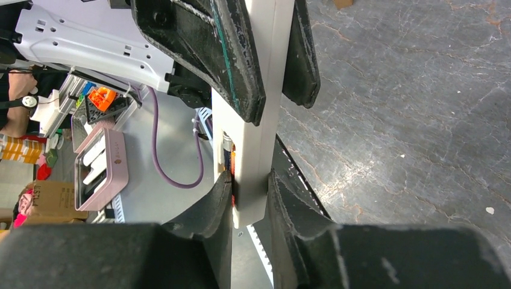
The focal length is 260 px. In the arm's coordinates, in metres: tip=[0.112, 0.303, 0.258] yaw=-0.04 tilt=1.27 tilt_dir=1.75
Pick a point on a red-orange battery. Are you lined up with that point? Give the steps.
Red-orange battery: at (233, 164)
Spot straight below the gripper: (363, 204)
Error right in the picture: about 0.005 m, after correcting for the viewing angle (in raw pixels, the point is left of the landing spot)
Error up in the picture: about 0.001 m
Picture right, in the arm's axes = (cos(yaw), sin(yaw)) = (cos(-0.04), sin(-0.04)) = (0.999, -0.040)
Picture up, in the arm's axes = (-sin(yaw), cos(yaw)) = (0.040, 0.999)
Move = error right * picture right + error up * picture up = 0.005 * (0.999, -0.040) + 0.001 * (0.040, 0.999) = (0.005, 0.001) m
New position = tip + move = (0.112, 0.303) + (0.005, 0.001) = (0.117, 0.304) m
Length of the move = sqrt(0.005^2 + 0.001^2) = 0.005 m
Lined up (within 0.02 m)? 0.005 < 0.02, so yes
